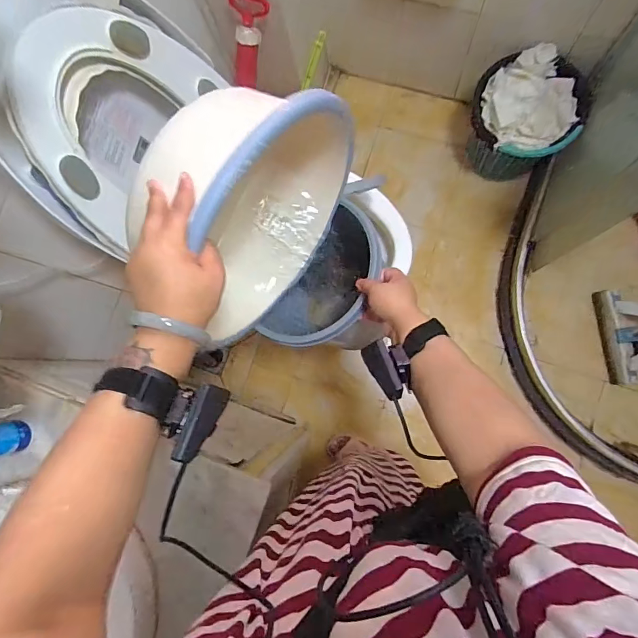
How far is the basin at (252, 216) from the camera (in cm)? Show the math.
Edges: (223, 88), (223, 346)
Actual size: about 33.9 cm
Size in the image = 346 - 88 = 258 px
Focal length: about 420 px
Distance = focal length * actual size / size in the image = 420 * 33.9 / 258 = 55.2 cm
